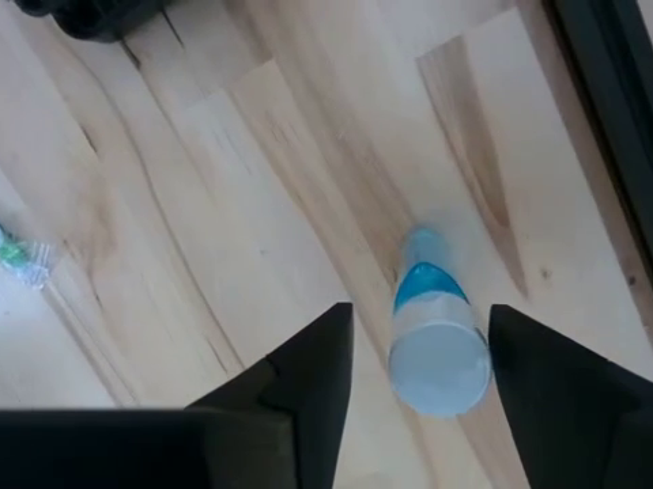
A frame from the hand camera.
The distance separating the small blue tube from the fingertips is 1.3 cm.
